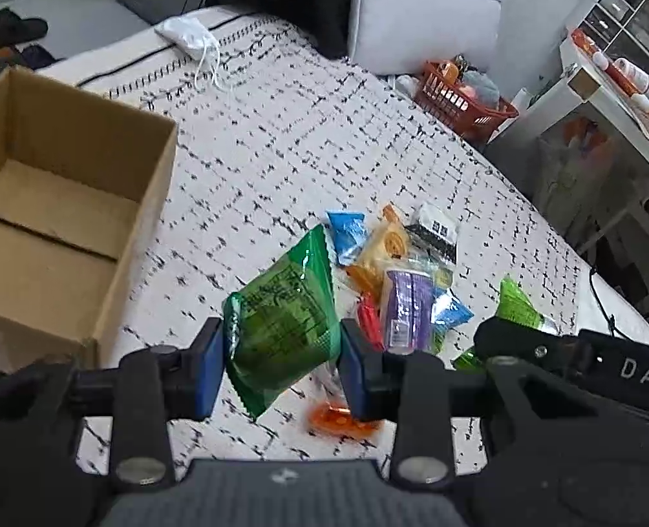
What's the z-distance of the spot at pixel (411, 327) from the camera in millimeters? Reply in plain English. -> By my estimate, the spot at pixel (411, 327) is 399 millimeters from the camera.
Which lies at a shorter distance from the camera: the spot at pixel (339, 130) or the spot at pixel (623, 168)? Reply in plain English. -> From the camera's viewpoint, the closer of the spot at pixel (339, 130) and the spot at pixel (623, 168) is the spot at pixel (339, 130).
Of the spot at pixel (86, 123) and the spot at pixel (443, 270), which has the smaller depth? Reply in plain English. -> Measured from the camera, the closer of the spot at pixel (86, 123) and the spot at pixel (443, 270) is the spot at pixel (86, 123).
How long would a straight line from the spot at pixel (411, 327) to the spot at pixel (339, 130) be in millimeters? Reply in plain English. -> Measured in 3D, the distance from the spot at pixel (411, 327) to the spot at pixel (339, 130) is 297 millimeters.
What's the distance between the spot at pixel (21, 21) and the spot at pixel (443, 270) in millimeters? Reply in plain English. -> The estimated distance from the spot at pixel (443, 270) to the spot at pixel (21, 21) is 1262 millimeters.
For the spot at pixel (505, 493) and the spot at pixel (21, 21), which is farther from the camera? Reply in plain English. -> Ranking the spot at pixel (505, 493) and the spot at pixel (21, 21) by depth, the farther comes out as the spot at pixel (21, 21).
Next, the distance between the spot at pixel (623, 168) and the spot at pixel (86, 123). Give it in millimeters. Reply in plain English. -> The straight-line distance between the spot at pixel (623, 168) and the spot at pixel (86, 123) is 1023 millimeters.
